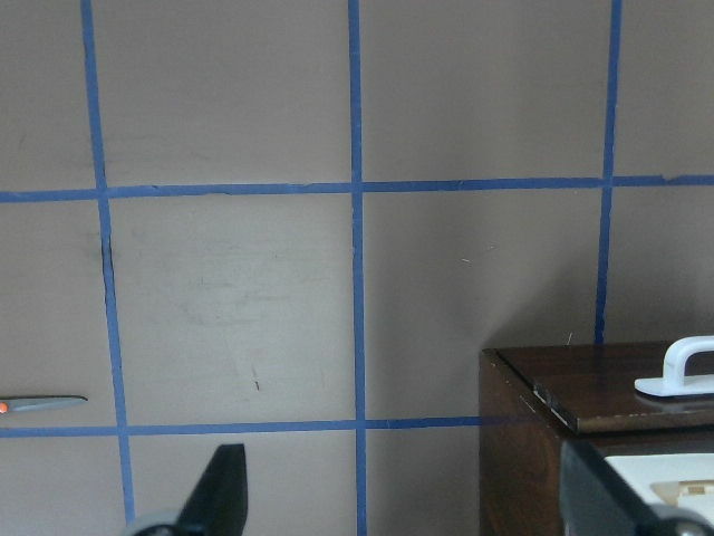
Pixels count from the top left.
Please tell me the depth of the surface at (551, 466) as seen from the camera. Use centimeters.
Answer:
~34.4 cm.
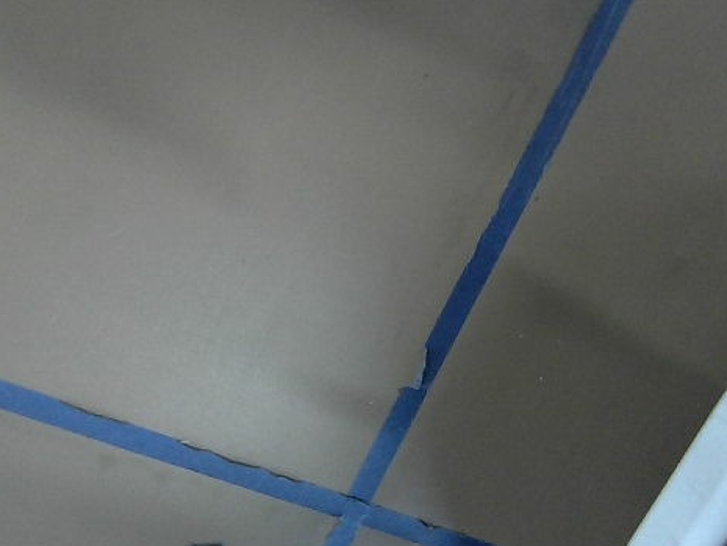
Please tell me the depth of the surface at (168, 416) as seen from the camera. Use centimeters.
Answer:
~25.8 cm.
